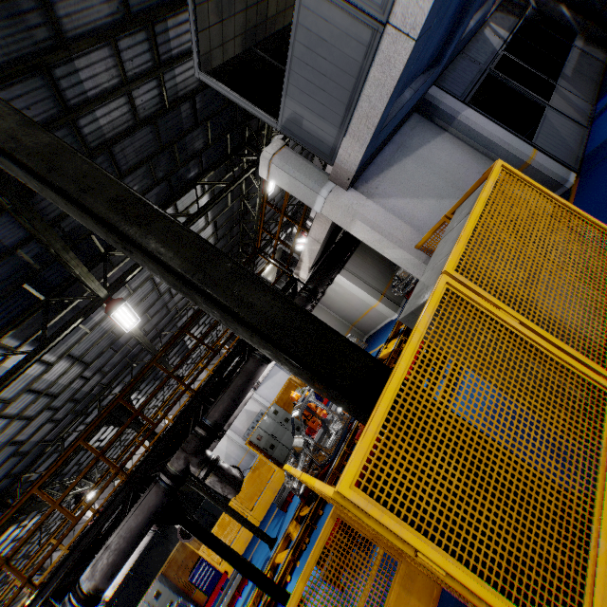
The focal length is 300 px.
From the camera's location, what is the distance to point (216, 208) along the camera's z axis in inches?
520

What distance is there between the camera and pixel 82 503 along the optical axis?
29.0 ft

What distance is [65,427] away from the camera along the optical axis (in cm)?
1327

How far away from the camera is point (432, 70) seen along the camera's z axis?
600 centimetres

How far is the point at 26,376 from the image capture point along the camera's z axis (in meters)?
9.27

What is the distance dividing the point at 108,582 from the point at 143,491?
1.34m

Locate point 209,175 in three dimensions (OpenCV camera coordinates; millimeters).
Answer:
(-3406, -4604, 10953)

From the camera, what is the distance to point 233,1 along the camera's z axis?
5105 millimetres

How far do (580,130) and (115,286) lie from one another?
42.3 ft

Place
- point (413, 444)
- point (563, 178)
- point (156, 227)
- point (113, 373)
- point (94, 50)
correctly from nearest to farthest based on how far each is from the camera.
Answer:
point (413, 444)
point (156, 227)
point (94, 50)
point (563, 178)
point (113, 373)

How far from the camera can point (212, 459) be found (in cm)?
611

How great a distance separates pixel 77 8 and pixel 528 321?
8.08 metres

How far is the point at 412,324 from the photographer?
325cm

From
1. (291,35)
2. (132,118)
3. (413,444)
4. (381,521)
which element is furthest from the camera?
(132,118)

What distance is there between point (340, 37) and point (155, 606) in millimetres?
18193

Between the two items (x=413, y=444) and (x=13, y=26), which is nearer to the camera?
(x=413, y=444)

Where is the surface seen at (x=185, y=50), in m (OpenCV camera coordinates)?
(-2.84, -6.08, 7.30)

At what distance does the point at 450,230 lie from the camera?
12.2 ft

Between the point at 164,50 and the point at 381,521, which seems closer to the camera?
the point at 381,521

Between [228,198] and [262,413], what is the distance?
70.7 ft

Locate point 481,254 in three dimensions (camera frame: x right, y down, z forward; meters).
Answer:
(1.85, -0.51, 3.16)

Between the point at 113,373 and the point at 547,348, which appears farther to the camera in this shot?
the point at 113,373

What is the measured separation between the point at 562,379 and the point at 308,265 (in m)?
5.95
